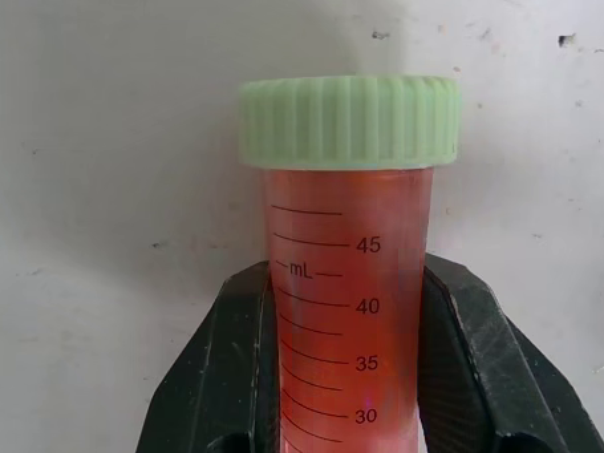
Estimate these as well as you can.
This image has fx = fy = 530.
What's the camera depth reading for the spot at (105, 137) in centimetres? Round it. 10 cm
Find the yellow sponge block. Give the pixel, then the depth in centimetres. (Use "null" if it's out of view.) null
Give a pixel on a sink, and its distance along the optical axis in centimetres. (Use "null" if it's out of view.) null
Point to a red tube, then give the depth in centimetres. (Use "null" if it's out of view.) (348, 347), 8 cm
